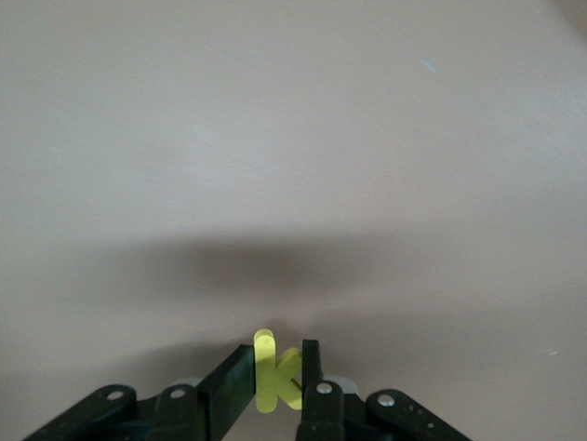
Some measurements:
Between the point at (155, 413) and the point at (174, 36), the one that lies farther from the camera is the point at (174, 36).
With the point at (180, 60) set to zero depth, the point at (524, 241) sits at 3.0 centimetres.
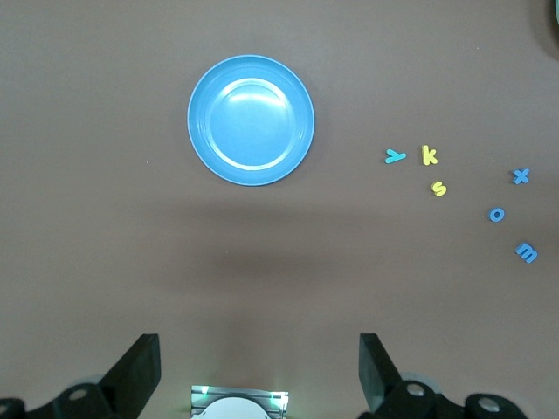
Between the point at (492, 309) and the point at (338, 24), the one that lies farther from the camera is the point at (492, 309).
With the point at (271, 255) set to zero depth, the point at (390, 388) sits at -49.6 centimetres.
